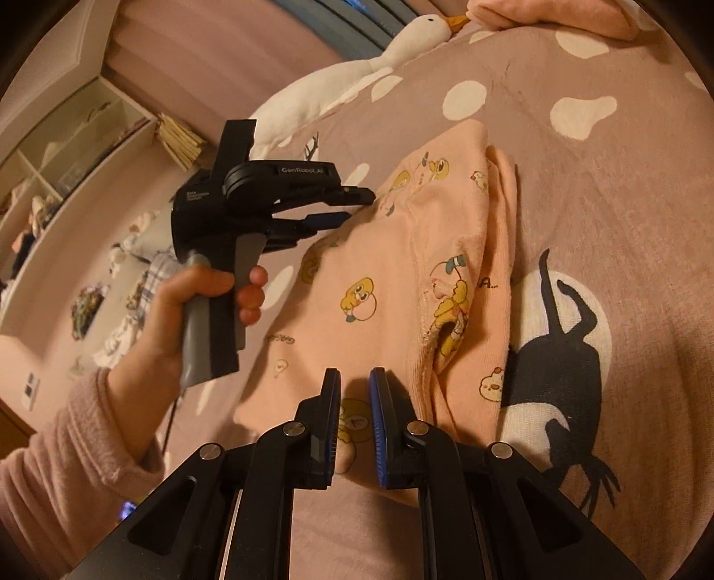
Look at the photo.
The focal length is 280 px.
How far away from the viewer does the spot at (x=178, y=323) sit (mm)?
157 millimeters
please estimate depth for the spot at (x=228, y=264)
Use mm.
180 millimeters
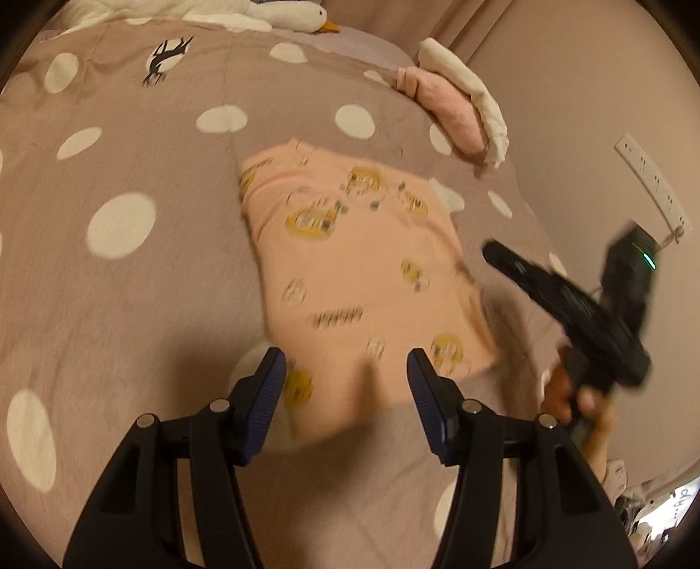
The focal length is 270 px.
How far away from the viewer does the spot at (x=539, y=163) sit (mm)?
808 millimeters
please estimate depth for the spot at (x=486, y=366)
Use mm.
219 millimeters
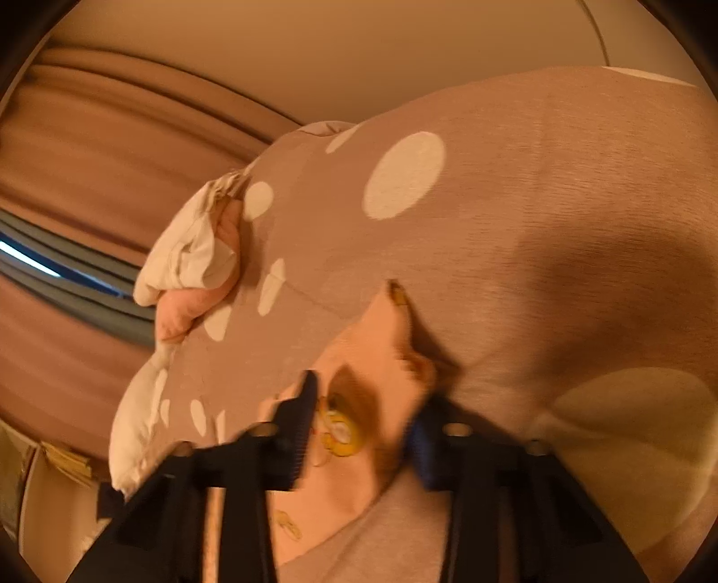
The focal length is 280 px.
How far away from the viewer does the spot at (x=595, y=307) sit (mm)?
62 millimeters
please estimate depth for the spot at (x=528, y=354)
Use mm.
77 millimeters
